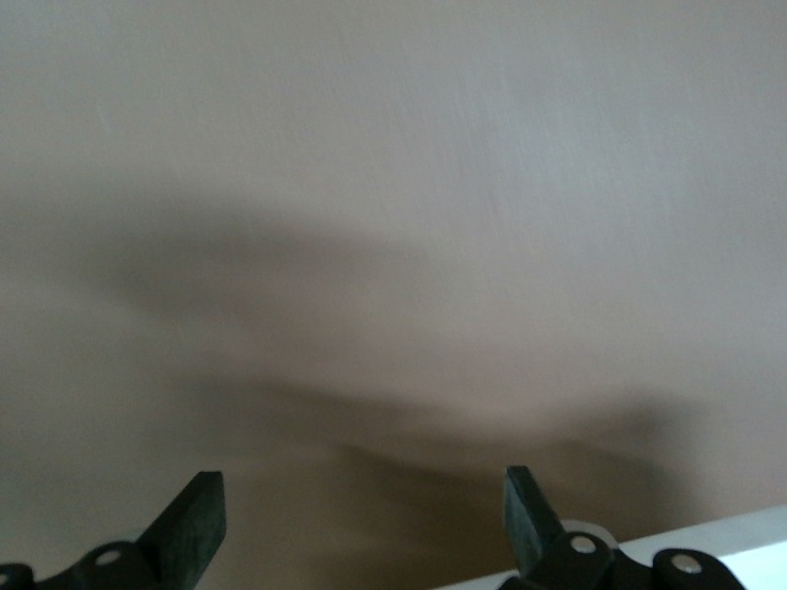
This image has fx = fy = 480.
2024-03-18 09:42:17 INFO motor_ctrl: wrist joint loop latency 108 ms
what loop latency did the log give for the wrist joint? the log gave a wrist joint loop latency of 108 ms.
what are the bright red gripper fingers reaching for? the gripper fingers are black rather than red, and it's not clear they're reaching for anything.
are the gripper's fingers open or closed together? they're open, with a wide gap between them.
what's the side-to-side gap from the fingers to the spot @ 738,554
In meters, please. Roughly is fine. Just the number. Positive means right. 0.12
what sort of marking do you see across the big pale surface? soft, blurry dark shadows
